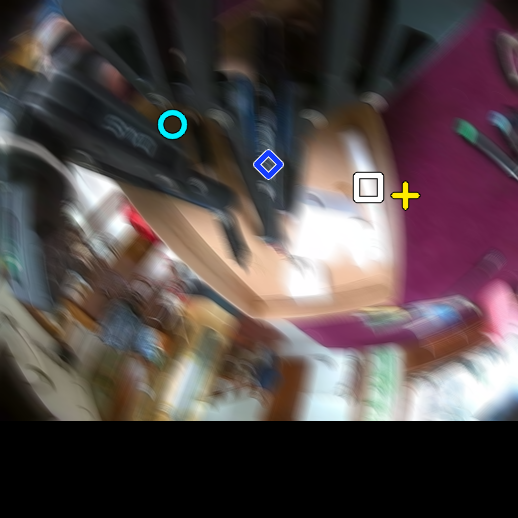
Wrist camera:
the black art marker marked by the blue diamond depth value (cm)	10.7
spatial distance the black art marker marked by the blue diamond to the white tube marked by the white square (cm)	8.2
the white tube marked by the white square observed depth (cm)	13.8
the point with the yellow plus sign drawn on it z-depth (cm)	14.8
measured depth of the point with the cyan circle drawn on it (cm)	14.6
